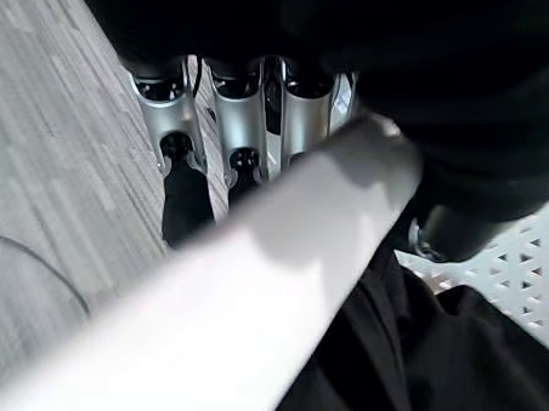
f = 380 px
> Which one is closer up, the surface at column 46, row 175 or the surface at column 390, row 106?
The surface at column 390, row 106 is closer to the camera.
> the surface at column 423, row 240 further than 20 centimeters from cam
no
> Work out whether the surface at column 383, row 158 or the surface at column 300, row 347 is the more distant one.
The surface at column 383, row 158 is the farther one.
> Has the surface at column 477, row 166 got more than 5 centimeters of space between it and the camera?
yes
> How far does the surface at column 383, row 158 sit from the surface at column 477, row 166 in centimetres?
About 1.9 centimeters.
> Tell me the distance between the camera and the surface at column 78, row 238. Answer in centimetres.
74.4 centimeters.
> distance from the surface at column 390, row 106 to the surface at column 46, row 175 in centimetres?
About 84.1 centimeters.
